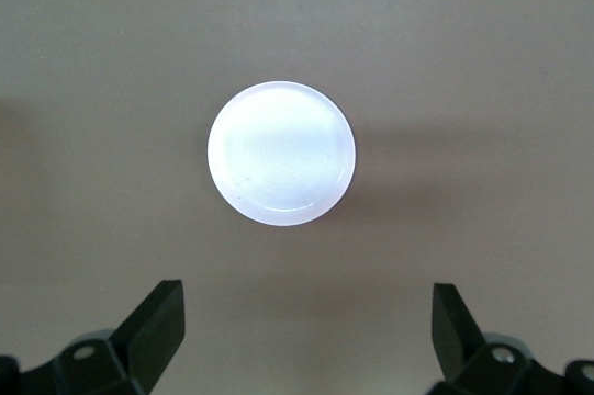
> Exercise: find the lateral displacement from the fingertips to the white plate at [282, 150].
The side-to-side move that centers the gripper on the white plate is 59 millimeters to the left.
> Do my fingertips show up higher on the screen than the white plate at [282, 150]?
No.
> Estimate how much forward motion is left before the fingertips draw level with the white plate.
Projected onto the approach axis, the distance from the fingertips to the white plate comes to 386 millimeters.
